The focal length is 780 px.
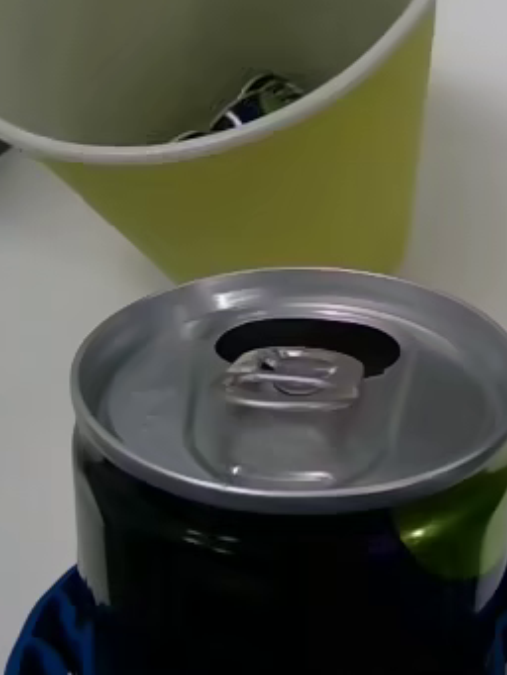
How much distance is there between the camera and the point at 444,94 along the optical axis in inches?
19.30

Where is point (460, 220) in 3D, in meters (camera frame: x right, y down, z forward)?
(0.124, -0.070, 0.458)

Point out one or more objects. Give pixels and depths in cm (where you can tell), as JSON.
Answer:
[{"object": "green bin", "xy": [204, 12], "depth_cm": 42.9}, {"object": "can", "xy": [300, 547]}]

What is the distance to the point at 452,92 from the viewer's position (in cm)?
48.9

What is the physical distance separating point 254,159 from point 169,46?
21.7 centimetres

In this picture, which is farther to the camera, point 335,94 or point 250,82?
point 250,82

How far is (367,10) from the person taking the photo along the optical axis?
39.6cm

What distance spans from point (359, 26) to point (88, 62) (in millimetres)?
146

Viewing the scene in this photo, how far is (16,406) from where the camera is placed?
478 millimetres

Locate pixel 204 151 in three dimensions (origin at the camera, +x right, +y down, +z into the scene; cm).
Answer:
(-1.5, -5.8, 24.1)

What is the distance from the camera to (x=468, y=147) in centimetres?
47.3

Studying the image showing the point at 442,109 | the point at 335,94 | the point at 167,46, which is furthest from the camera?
the point at 442,109

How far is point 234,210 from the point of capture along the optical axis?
0.947 feet

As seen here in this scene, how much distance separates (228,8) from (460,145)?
0.537 ft

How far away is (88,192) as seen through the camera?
0.292 meters

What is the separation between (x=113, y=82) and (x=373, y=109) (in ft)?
0.668

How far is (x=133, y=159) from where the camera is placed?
24.7 centimetres

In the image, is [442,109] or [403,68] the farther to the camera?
[442,109]
